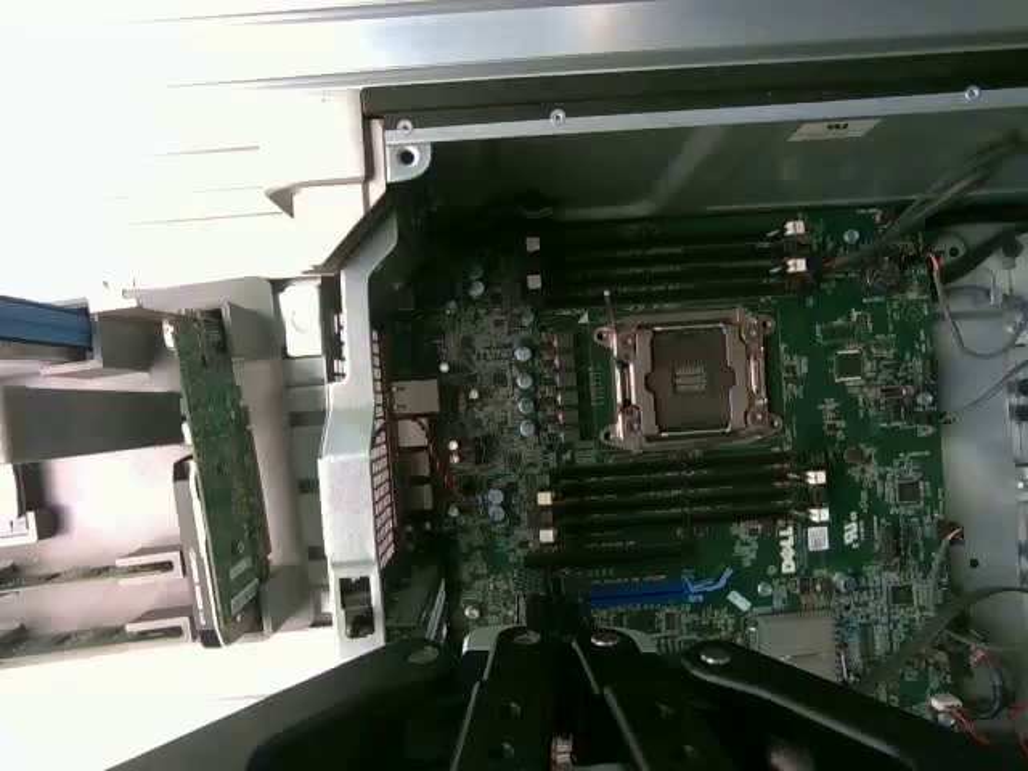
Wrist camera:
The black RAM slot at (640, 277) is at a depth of 35.3 centimetres.
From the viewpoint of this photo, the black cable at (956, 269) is 35.5 centimetres away.
